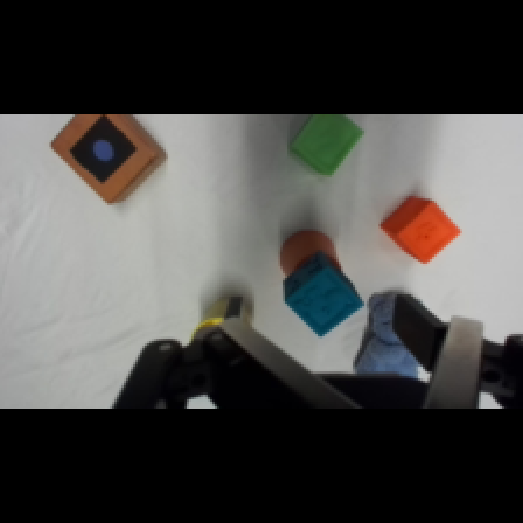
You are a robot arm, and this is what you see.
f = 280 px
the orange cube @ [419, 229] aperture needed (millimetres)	74
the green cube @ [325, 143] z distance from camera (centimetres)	29.8
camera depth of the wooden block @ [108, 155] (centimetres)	31.8
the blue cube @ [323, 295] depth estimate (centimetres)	26.3
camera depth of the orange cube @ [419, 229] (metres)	0.319
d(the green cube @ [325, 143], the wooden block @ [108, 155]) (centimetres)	24.1
